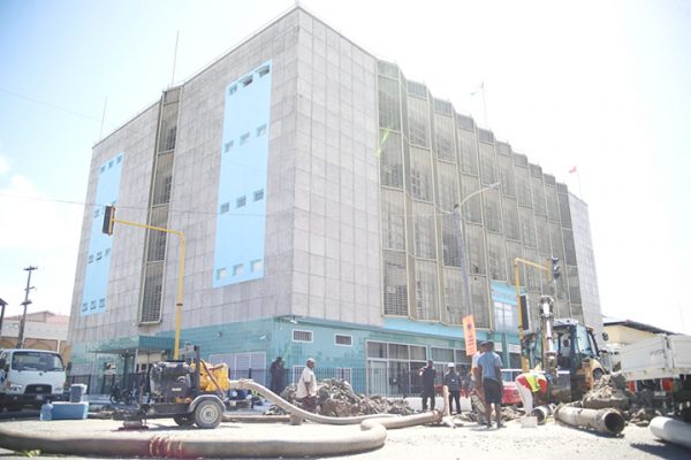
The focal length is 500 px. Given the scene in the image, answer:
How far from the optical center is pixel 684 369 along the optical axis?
851 cm

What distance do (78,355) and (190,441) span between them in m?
37.5

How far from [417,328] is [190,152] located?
18784 millimetres

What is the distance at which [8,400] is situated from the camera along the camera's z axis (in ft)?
55.7

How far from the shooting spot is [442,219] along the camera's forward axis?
114ft

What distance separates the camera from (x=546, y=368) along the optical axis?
16906 millimetres

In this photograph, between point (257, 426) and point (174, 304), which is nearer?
point (257, 426)

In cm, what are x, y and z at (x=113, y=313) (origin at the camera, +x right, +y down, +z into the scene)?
(-1688, 607, 3653)

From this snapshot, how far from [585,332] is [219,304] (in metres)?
18.2

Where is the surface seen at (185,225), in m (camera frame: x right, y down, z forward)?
(-10.14, -0.26, 31.92)

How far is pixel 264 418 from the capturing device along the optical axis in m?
15.5

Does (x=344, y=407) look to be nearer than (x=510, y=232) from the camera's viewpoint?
Yes

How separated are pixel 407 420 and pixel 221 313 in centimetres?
1691

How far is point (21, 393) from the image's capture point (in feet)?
56.6

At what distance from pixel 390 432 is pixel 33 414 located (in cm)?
1338

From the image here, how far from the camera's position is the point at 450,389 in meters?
15.9

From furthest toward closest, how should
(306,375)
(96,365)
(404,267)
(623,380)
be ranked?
(96,365)
(404,267)
(306,375)
(623,380)

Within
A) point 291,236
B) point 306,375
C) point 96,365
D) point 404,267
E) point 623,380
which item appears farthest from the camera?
point 96,365

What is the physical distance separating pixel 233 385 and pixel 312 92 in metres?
19.0

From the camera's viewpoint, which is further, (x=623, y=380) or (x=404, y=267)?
(x=404, y=267)

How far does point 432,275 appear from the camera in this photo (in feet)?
107

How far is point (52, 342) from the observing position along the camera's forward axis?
73.7 meters

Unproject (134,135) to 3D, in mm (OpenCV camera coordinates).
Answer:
(-17043, -7662, 40500)
